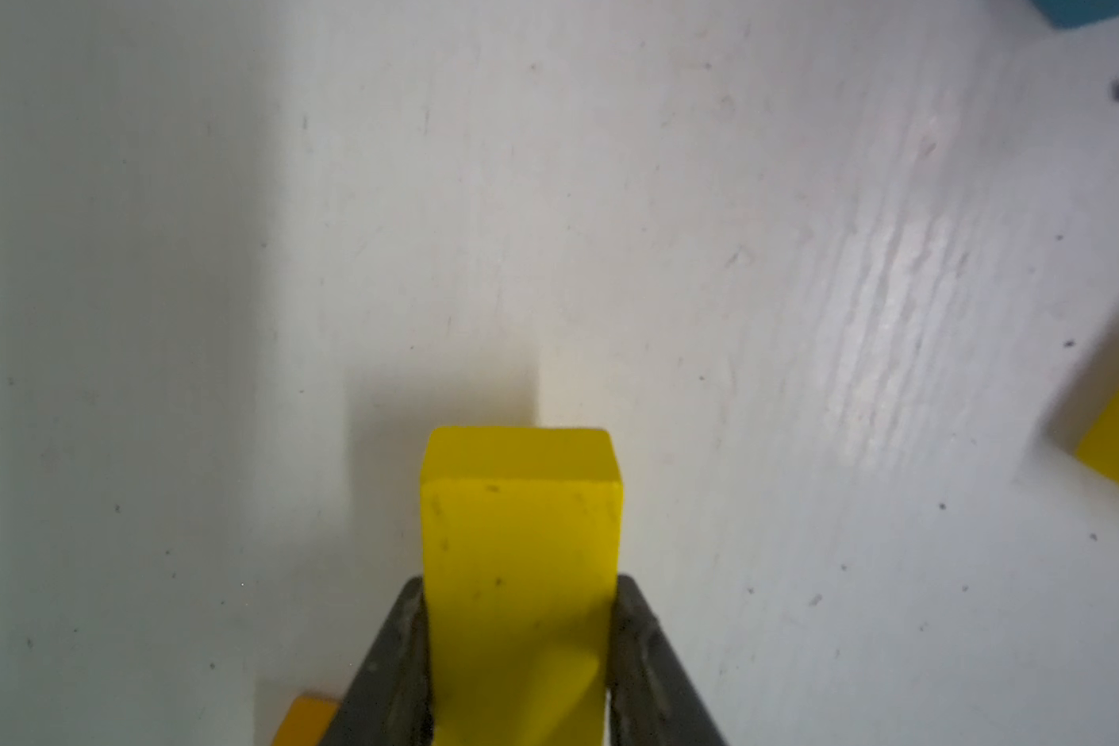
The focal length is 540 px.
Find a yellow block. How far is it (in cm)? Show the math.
Location: (519, 490)
Endpoints: (427, 605), (611, 605)
Span in pixels = 611 - 427 = 184 px
True span ~ 2.9 cm
Distance = focal length * true span / span in pixels = 540 * 2.9 / 184 = 8.5 cm
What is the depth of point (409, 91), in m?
0.100
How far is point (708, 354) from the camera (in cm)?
10.5
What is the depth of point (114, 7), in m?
0.103
